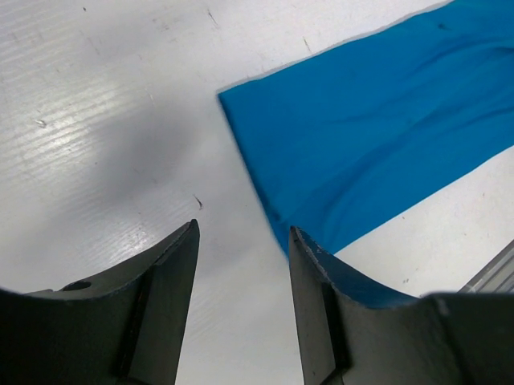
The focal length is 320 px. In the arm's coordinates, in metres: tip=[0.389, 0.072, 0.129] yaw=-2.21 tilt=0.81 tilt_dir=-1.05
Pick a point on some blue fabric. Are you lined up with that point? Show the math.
Blue fabric: pixel (357, 131)
Going straight down, the gripper lands at: (192, 194)
Gap right in the image ~ 0.154 m
Gap up in the image ~ 0.056 m
Image right, in the arm's axes = (cos(yaw), sin(yaw)) = (cos(-2.21), sin(-2.21)) = (-0.597, -0.803)
Image up, in the arm's axes = (-sin(yaw), cos(yaw)) = (0.803, -0.597)
Move = gap right * image right + gap up * image up = 0.154 * (-0.597, -0.803) + 0.056 * (0.803, -0.597) = (-0.047, -0.157) m
Target = tip + move = (0.389, 0.072) + (-0.047, -0.157) = (0.342, -0.085) m
Distance to move = sqrt((-0.047)**2 + (-0.157)**2) = 0.164 m
Lined up (within 0.02 m)? 0.164 >= 0.02, so no
